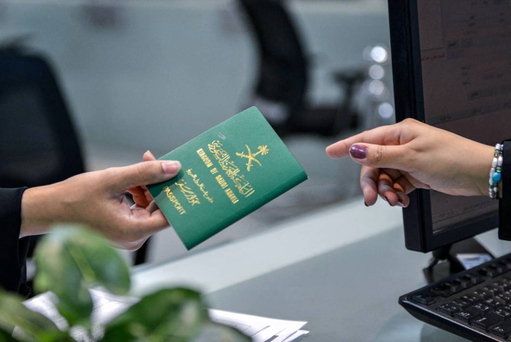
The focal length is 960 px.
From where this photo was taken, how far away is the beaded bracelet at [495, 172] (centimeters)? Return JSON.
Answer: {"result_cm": 85.8}
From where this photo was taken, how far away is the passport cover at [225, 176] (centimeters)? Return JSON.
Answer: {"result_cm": 81.7}
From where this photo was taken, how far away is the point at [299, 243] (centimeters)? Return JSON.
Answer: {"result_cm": 115.8}
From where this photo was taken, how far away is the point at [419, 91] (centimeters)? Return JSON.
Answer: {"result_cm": 86.9}
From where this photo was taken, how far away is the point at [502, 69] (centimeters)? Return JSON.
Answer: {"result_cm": 94.5}
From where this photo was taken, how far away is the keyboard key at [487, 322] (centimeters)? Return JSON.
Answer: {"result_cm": 81.6}
